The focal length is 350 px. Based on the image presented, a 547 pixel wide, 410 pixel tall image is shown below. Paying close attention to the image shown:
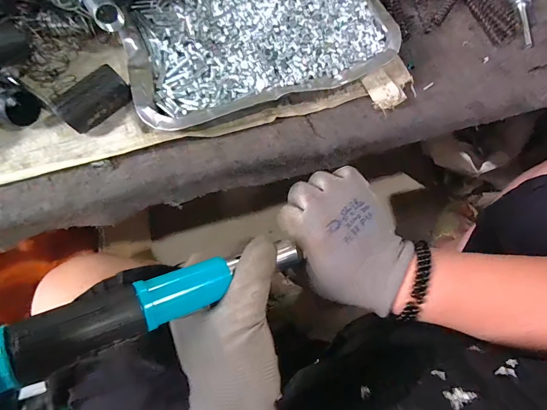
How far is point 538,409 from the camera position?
0.17m

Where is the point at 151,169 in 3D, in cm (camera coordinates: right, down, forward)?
(-10.6, -3.3, 33.0)

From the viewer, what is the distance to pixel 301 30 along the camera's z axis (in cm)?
33.0

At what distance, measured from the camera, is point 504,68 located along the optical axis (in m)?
0.32

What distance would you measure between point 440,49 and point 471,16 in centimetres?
5.9

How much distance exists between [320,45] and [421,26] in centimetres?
12.3

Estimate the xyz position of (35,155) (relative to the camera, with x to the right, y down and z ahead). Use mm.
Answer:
(-211, -45, 350)

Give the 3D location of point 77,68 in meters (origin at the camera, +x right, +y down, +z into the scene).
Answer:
(-0.190, -0.136, 0.376)

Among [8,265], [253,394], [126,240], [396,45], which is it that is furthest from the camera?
[126,240]

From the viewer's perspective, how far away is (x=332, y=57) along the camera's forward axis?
0.33 metres

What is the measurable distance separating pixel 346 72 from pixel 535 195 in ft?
1.01

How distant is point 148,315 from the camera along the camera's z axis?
222 mm

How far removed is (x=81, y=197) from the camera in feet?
1.11

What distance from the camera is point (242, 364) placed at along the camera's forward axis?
0.762 feet

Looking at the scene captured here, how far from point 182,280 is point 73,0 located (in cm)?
30.9

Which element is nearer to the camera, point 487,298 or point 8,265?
point 487,298

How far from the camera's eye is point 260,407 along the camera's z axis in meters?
0.24

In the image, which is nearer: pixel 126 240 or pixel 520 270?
pixel 520 270

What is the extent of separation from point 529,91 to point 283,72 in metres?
0.25

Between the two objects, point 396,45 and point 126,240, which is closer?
point 396,45

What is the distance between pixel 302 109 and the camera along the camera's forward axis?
335mm

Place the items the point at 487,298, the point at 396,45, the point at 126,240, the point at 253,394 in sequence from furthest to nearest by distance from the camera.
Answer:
the point at 126,240, the point at 396,45, the point at 487,298, the point at 253,394

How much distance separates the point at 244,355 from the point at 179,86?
0.25 meters
